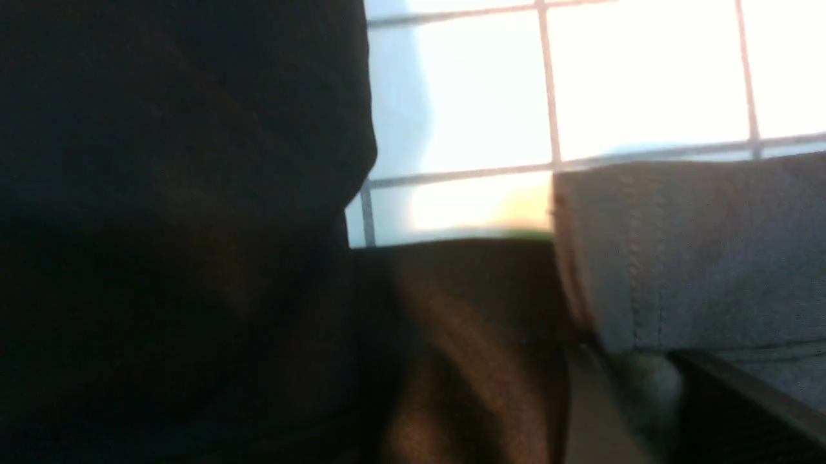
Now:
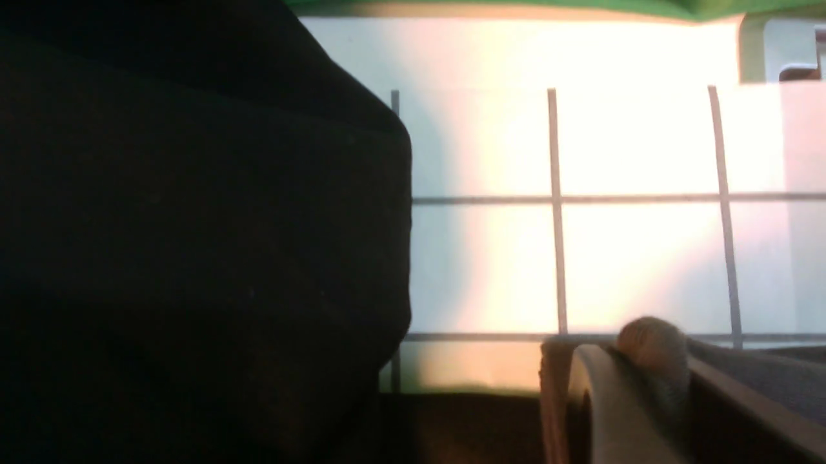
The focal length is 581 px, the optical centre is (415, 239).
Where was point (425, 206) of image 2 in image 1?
[384, 28]
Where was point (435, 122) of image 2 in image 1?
out of view
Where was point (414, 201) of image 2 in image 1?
[370, 23]
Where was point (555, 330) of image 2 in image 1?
[548, 159]
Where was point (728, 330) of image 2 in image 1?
[746, 137]
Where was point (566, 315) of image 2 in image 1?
[560, 140]
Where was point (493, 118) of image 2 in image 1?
out of view
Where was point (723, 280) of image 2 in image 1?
[738, 81]
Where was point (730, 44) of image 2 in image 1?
out of view
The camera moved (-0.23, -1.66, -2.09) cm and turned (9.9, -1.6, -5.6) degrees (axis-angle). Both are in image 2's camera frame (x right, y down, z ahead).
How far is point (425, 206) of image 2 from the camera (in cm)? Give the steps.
Same point in image 1: (384, 28)
Lens distortion: small
Without the rotation = (384, 28) rotated by (-9.9, 1.6, 5.6) degrees = (416, 135)
Disparity in y = 135 - 206 = -71 px
Pixels from centre = 135 - 239 = -104 px
Depth = (focal length * move down - pixels from centre * move ahead) / disparity = (581 * (-1.66) - (-104) * (-2.09)) / (-71) = (-964.46 - 217.36) / (-71) = -1181.82 / (-71) = 16.6 cm
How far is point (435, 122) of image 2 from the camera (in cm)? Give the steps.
Same point in image 1: out of view, so can't triangulate
Depth by eye ~ 16.8 cm
